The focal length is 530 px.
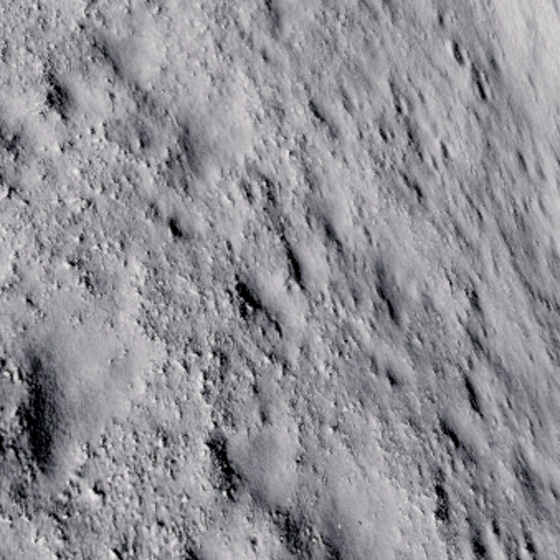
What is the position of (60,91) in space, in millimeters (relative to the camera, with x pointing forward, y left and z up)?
(6395, 2868, 2455)

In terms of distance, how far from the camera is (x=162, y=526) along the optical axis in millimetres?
5744

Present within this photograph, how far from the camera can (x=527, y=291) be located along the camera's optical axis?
12312 mm

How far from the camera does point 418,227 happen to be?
411 inches

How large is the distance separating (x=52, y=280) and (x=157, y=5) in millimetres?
4916

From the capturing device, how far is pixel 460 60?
13.7 metres

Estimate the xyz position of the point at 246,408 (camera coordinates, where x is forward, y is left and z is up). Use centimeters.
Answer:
(680, 45, -155)

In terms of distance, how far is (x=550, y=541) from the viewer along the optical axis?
9.76 m

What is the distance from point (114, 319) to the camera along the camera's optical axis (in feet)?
19.8

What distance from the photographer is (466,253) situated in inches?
441

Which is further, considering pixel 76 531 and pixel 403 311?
pixel 403 311

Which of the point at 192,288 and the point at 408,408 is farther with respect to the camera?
the point at 408,408

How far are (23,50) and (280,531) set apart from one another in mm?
6681

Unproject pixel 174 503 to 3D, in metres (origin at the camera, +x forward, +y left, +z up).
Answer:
(5.89, 1.16, -2.32)

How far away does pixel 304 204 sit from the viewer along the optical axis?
28.3 feet

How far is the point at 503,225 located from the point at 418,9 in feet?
19.3

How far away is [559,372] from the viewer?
1194 cm

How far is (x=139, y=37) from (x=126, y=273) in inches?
149

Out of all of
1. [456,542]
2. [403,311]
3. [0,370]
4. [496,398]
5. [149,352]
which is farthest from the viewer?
[496,398]

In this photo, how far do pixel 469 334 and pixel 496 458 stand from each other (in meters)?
2.09

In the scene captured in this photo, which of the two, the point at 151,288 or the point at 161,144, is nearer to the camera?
the point at 151,288

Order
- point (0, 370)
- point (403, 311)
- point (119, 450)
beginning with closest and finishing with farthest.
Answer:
point (0, 370) → point (119, 450) → point (403, 311)

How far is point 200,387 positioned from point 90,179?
2.89 meters
